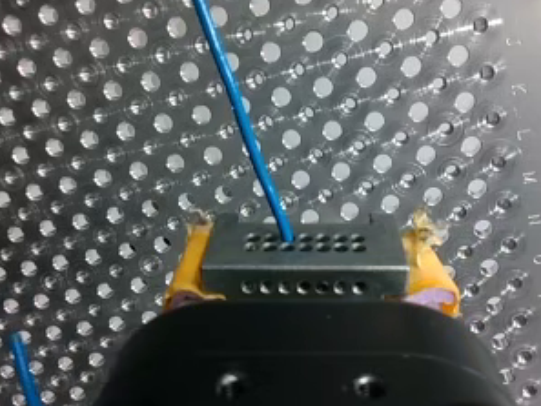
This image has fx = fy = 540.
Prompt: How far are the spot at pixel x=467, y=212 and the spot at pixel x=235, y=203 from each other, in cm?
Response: around 11.2 centimeters

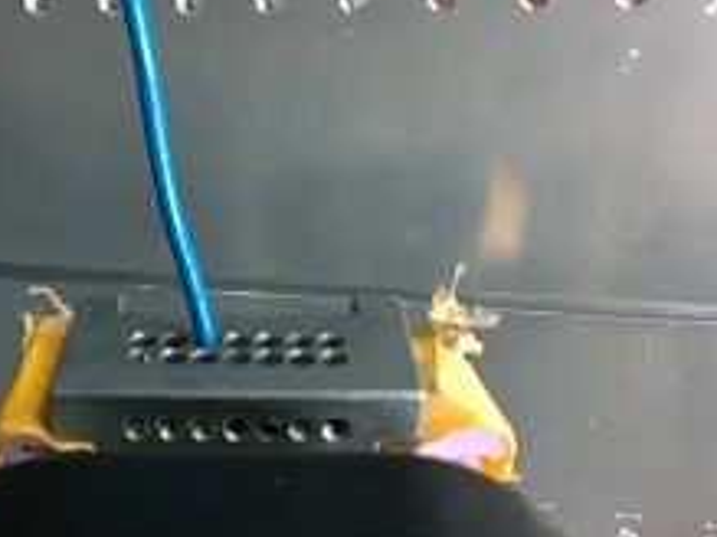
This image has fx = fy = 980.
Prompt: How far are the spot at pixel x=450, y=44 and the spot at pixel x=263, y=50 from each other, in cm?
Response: around 4.4 centimeters

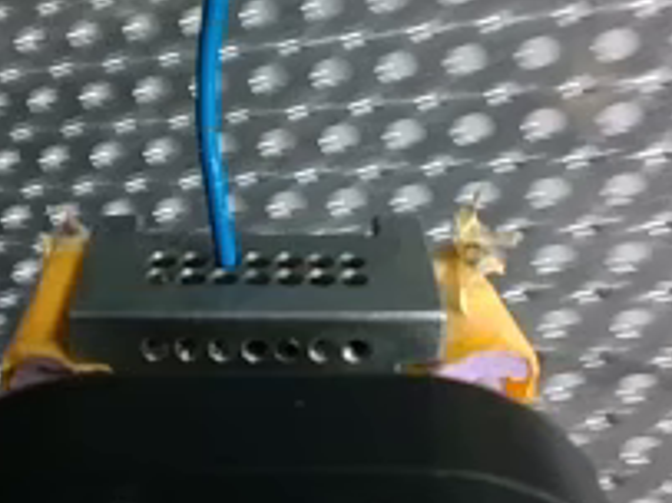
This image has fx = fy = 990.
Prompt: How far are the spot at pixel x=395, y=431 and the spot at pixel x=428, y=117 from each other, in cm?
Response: around 22.1 centimeters

